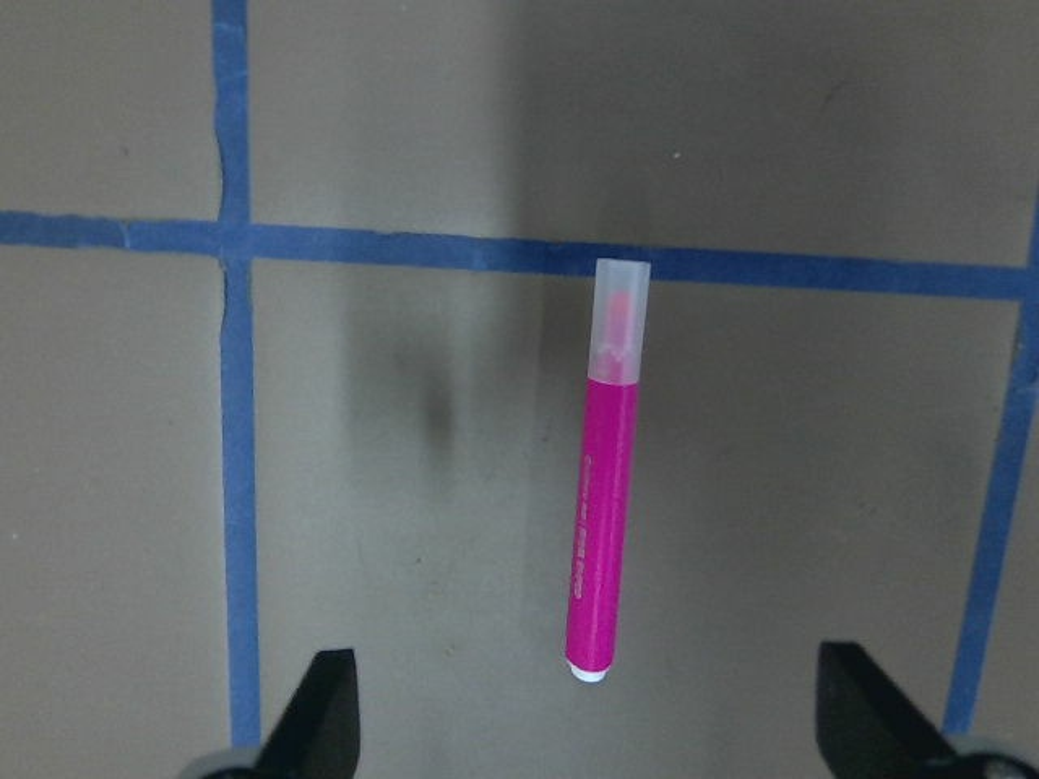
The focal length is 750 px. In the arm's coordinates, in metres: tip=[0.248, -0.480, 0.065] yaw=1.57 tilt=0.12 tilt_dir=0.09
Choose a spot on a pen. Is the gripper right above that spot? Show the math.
Pen: at (601, 521)
Going straight down, the gripper lands at: (561, 529)
Error right in the picture ≈ 0.010 m
Error up in the picture ≈ 0.006 m
Picture right, in the arm's axes = (cos(yaw), sin(yaw)) = (cos(1.57), sin(1.57)) = (0.001, 1.000)
Picture up, in the arm's axes = (-sin(yaw), cos(yaw)) = (-1.000, 0.001)
Move = error right · picture right + error up · picture up = 0.010 · (0.001, 1.000) + 0.006 · (-1.000, 0.001) = (-0.006, 0.010) m
Target = tip + move = (0.248, -0.480) + (-0.006, 0.010) = (0.242, -0.470) m
Length of the move = √((-0.006)² + 0.010²) = 0.012 m
Lined up (within 0.02 m)? 0.012 < 0.02, so yes
